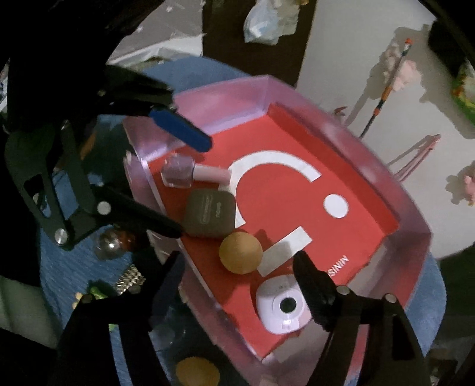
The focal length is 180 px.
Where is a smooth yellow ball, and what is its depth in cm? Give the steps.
Position in the image: (240, 251)
Edges: (220, 245), (261, 260)
Span in pixels = √((261 − 220)² + (260 − 245)²) = 44 px
True span ≈ 3.8 cm
Distance = focal length × true span ÷ span in pixels = 180 × 3.8 ÷ 44 = 15.5 cm
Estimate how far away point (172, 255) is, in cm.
10.3
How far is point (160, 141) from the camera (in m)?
0.218
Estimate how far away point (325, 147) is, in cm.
20.8
